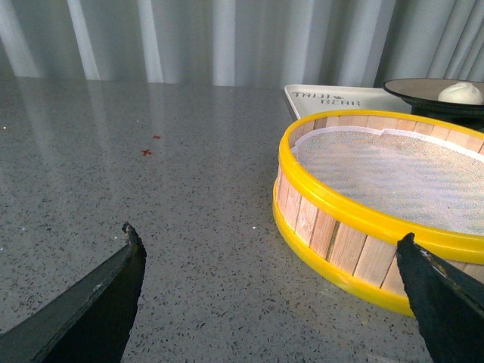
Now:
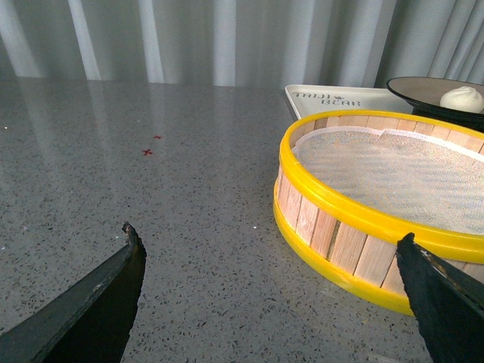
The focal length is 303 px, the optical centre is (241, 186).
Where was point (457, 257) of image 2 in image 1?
[457, 257]
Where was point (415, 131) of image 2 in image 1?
[415, 131]
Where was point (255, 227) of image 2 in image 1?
[254, 227]
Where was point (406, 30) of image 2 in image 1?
[405, 30]
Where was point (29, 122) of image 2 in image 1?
[27, 123]
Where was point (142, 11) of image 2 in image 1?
[141, 11]
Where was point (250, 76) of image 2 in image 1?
[250, 76]
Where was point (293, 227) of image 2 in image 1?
[292, 227]
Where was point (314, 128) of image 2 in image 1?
[314, 128]
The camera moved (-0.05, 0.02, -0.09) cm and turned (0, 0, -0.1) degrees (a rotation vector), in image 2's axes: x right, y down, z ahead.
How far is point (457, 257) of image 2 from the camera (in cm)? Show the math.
Match in image 1: (457, 257)
Lens distortion: small
Corrected for the turn = (457, 257) rotated by (0, 0, 0.1) degrees = (457, 257)
Shift in x = 457 - 457 = 0 px, too small to triangulate
Depth ≈ 16.4 cm
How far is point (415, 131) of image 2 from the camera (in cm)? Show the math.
Match in image 1: (415, 131)
Lens distortion: small
Corrected for the turn = (415, 131) rotated by (0, 0, 0.1) degrees = (415, 131)
Shift in x = 415 - 415 = 0 px, too small to triangulate
Depth ≈ 33.7 cm
